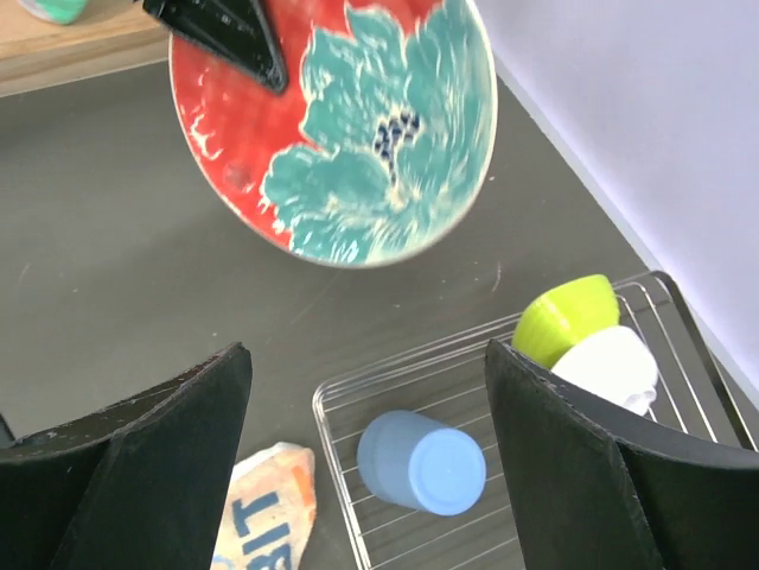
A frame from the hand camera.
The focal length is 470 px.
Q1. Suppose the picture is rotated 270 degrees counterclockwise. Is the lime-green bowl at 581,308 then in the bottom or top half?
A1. Bottom

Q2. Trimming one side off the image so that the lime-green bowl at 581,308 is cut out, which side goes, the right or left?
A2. Right

